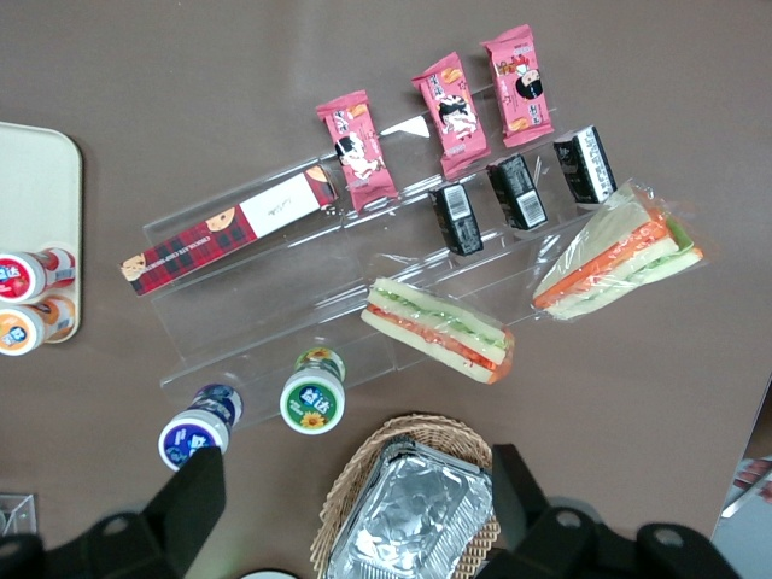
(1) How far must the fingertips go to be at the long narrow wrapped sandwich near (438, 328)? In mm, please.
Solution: 255 mm
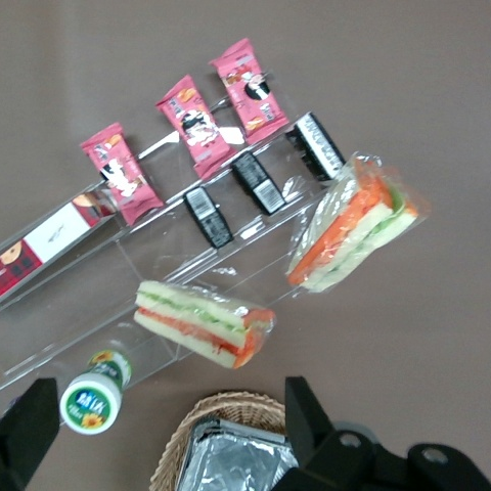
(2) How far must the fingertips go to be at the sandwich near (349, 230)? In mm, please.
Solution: 250 mm
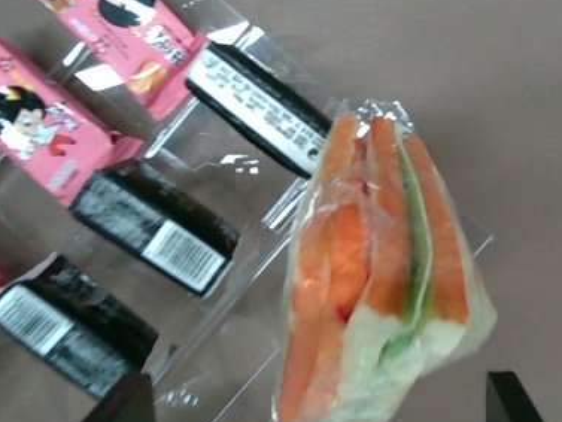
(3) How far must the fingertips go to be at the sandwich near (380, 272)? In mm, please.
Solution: 33 mm
